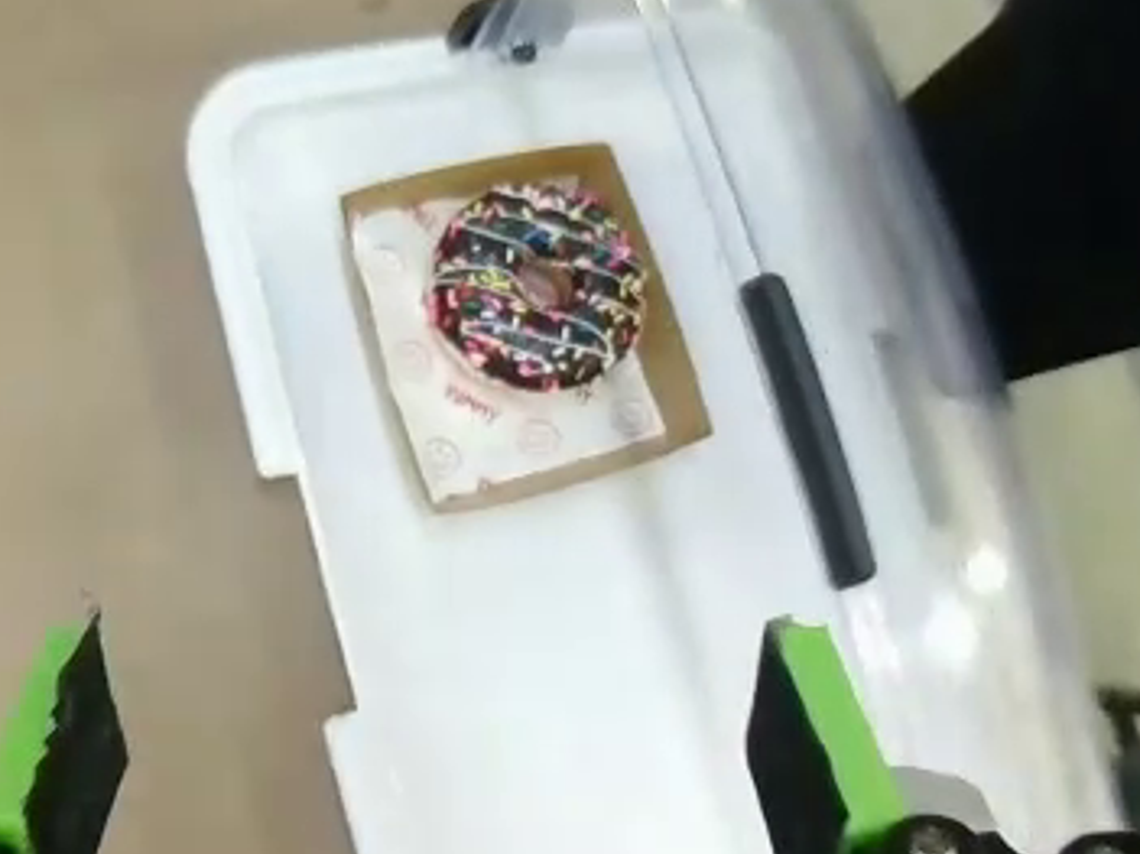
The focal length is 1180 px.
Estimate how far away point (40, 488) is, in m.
0.471
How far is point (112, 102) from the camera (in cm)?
52.4
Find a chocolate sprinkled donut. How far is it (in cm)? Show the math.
Position in the image: (534, 267)
Edges: (433, 285), (644, 285)
Span in pixels = 644 - 433 = 211 px
True span ~ 9.0 cm
Depth = focal length * true span / span in pixels = 1180 * 9.0 / 211 = 50.3 cm
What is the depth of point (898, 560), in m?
0.324
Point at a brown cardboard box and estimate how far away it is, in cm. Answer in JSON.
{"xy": [664, 358], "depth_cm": 50.0}
